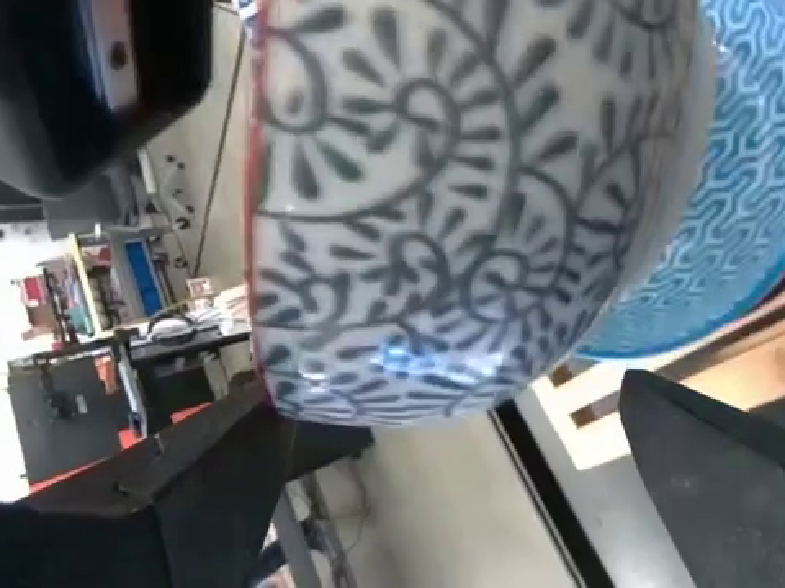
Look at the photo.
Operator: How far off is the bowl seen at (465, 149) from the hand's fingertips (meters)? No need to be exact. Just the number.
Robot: 0.06
